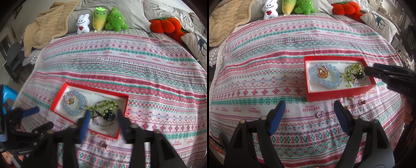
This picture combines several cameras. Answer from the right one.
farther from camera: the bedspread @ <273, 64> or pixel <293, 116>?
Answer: bedspread @ <273, 64>
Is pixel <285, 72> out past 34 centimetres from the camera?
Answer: no
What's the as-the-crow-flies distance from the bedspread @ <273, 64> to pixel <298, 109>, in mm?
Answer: 143
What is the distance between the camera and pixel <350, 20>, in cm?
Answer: 48.2
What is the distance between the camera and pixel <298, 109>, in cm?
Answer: 17.0
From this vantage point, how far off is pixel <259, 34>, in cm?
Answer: 28.1
